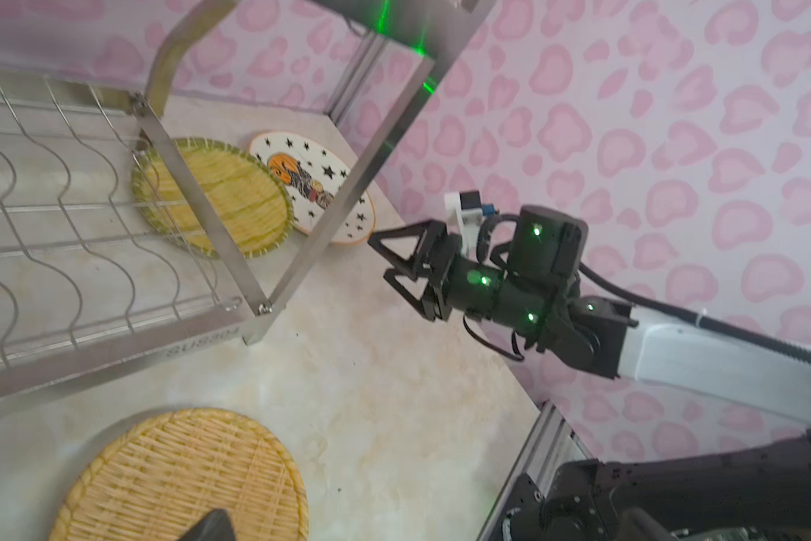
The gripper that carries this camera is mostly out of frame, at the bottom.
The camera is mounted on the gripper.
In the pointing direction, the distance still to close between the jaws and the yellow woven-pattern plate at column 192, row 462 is eighteen centimetres.
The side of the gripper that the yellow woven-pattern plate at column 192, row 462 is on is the left.
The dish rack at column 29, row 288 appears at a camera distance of thirty-four centimetres.
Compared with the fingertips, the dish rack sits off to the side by thirty-three centimetres to the left.
